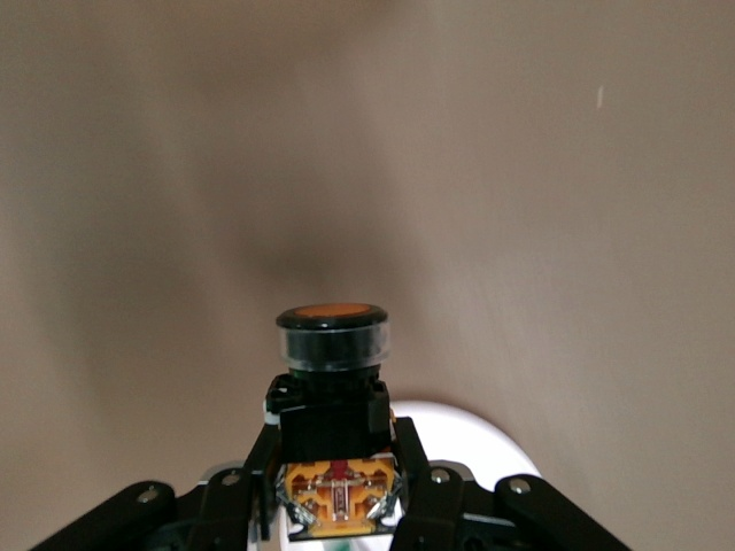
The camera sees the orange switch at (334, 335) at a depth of 12.4 centimetres.
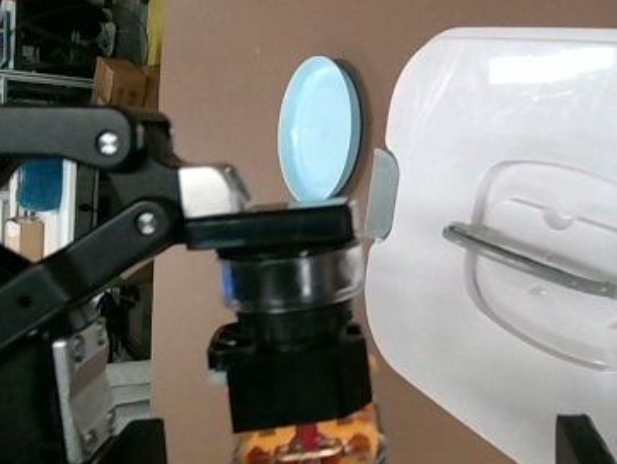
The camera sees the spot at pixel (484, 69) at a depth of 37.3 centimetres.
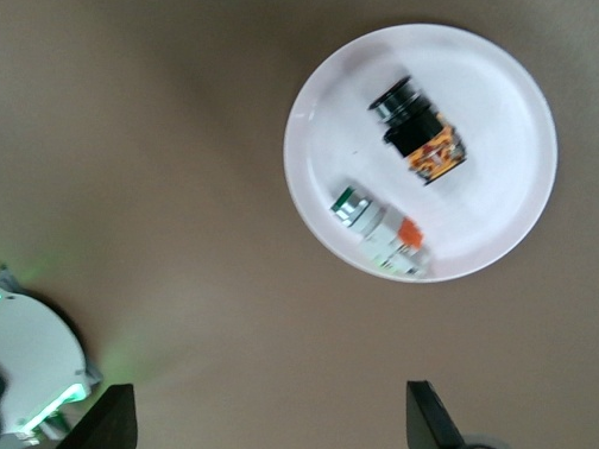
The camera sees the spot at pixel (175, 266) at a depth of 46.0 centimetres.
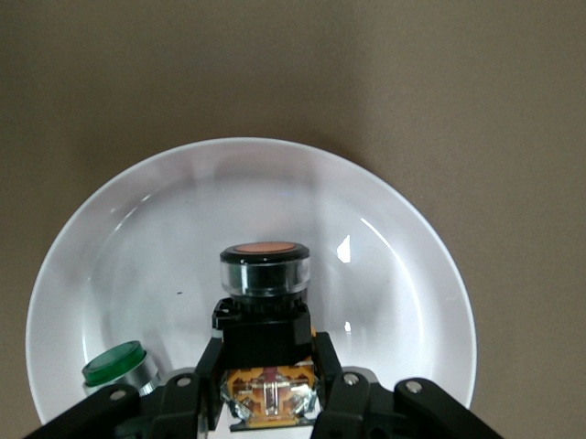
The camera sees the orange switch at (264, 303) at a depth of 12.5 centimetres.
